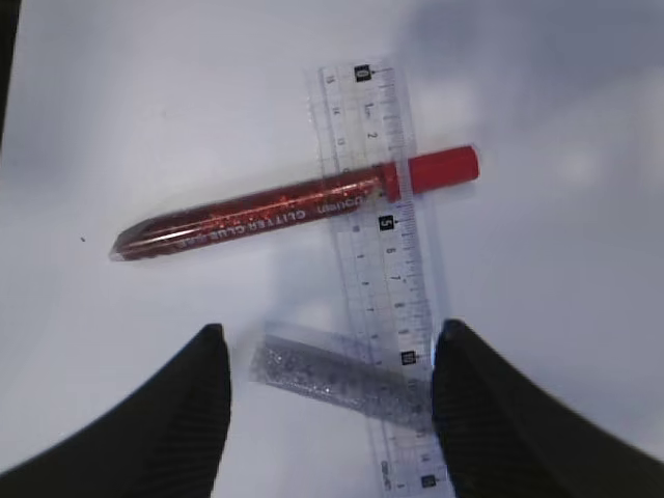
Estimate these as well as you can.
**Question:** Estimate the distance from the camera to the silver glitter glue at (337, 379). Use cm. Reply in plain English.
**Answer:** It's about 19.2 centimeters away.

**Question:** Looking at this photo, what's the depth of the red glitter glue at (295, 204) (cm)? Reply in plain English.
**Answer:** Roughly 17.9 centimeters from the viewpoint.

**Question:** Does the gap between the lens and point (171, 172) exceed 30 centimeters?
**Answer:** No.

